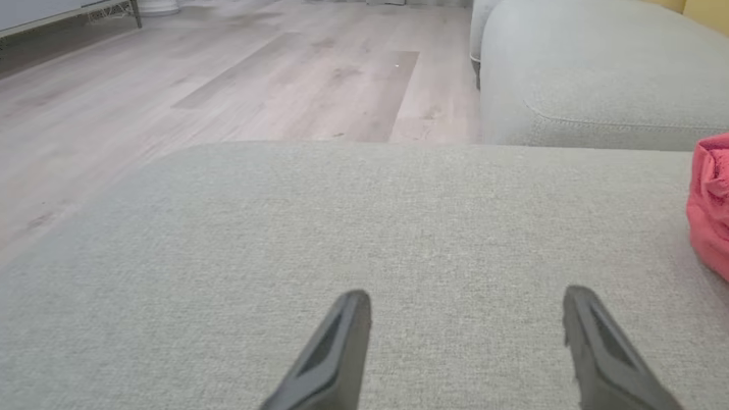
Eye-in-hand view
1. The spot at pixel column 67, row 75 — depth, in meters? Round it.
2.19
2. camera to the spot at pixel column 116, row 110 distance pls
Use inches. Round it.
72
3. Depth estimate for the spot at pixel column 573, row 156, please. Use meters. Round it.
0.44
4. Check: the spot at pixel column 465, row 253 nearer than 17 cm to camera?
No
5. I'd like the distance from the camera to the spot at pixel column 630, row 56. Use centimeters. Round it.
80
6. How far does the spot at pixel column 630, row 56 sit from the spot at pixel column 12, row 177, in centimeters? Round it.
145
